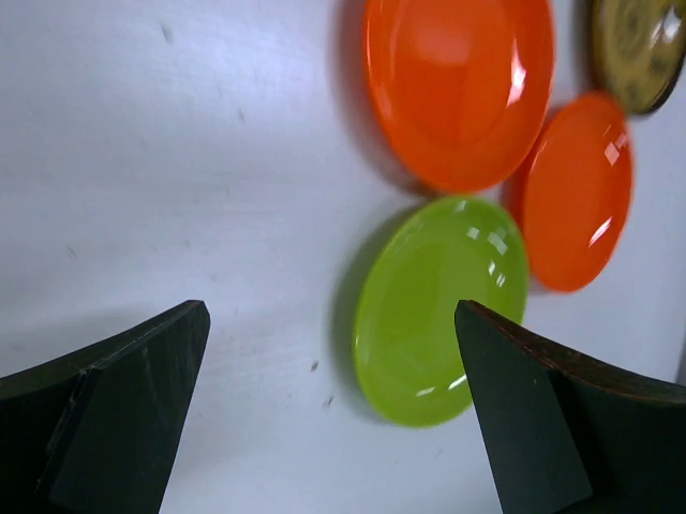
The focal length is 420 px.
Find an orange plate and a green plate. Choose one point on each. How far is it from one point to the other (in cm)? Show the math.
Orange plate: pixel (461, 70), depth ~ 24.4 cm
Green plate: pixel (458, 251), depth ~ 26.9 cm
Offset across the image ~ 10.5 cm
Depth offset = 26.9 - 24.4 = 2.5 cm
Distance = sqrt(offset across the image**2 + depth offset**2) = sqrt(10.5**2 + 2.5**2) = 10.8 cm
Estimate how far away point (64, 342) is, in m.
0.166
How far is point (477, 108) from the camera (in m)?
0.256
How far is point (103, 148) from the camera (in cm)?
16.0
